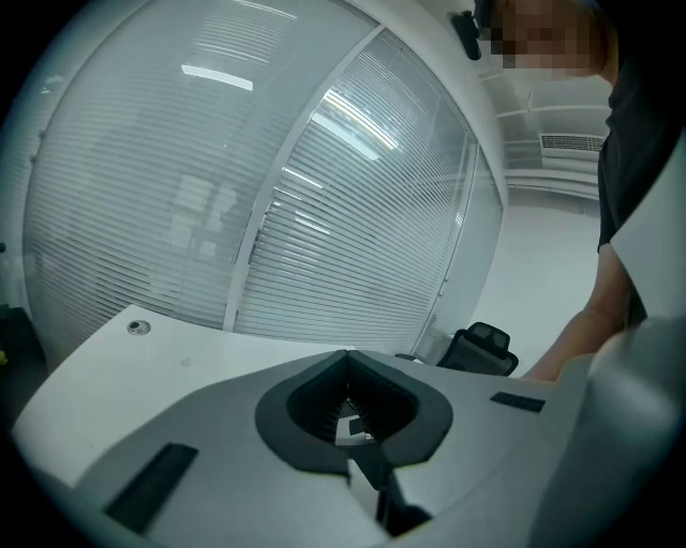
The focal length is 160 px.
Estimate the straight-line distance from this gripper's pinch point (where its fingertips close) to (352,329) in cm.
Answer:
57.7

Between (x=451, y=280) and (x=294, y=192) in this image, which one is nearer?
(x=294, y=192)

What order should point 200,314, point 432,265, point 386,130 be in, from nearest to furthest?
point 200,314, point 386,130, point 432,265

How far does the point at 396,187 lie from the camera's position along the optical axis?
57.2cm

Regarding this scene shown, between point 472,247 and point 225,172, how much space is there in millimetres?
1437

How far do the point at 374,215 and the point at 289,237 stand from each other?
0.308m

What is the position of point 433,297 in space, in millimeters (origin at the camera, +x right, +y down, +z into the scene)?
(543, 144, 903)

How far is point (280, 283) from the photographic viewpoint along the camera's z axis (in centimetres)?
47.4

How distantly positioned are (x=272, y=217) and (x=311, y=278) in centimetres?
22.0

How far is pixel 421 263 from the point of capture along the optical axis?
2.496 feet

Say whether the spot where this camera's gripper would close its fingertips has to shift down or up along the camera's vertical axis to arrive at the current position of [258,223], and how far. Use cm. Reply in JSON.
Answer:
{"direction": "up", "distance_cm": 18.8}

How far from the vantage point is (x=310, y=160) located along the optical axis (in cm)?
41.0

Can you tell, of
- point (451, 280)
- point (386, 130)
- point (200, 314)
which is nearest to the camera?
point (200, 314)

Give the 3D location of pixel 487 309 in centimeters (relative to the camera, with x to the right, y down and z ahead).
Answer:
(149.9, 38.4, 134.8)

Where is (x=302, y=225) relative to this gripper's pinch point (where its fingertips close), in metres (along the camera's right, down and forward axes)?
(-0.130, -0.196, 0.349)

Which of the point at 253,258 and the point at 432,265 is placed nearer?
the point at 253,258

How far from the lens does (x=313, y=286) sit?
52.8 cm

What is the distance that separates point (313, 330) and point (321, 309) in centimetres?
8.6

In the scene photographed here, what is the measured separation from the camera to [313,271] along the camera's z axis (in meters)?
0.514

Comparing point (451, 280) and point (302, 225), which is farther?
point (451, 280)

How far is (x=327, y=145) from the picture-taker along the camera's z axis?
16.43 inches

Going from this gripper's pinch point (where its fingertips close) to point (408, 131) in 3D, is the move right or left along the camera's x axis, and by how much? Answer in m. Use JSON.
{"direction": "right", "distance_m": 0.267}

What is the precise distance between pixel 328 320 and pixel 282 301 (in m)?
0.191

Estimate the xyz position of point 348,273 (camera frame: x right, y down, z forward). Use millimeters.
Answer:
(17, 0, 577)

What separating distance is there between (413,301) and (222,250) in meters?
0.846

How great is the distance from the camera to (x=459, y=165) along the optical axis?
0.741 metres

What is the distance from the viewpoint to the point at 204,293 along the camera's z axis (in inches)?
14.90
